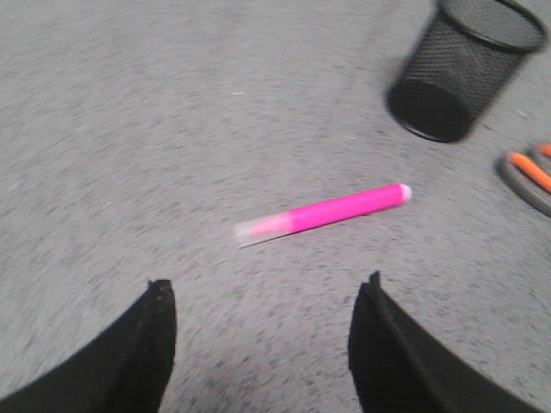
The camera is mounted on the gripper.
In three-dimensional space, how far apart are the spot at (268, 135) and the spot at (445, 272)? 0.158 m
In three-dimensional space, how far apart are the spot at (41, 405) and the spot at (464, 391)? 0.060 m
In three-dimensional space, how far apart are the spot at (375, 259) and the spot at (371, 327)? 0.210 m
What's the distance to the spot at (464, 391) from the camera position? 0.072 m
What depth would a depth sensor at the camera report for the spot at (462, 192)? 0.360 m
Which one's nearer, the spot at (41, 405) or the spot at (375, 259)? The spot at (41, 405)
What's the distance from my viewpoint to the spot at (445, 272)? 0.310 m
How far is the spot at (268, 135) beyond the spot at (371, 327) as seen from the camera? 0.254 m
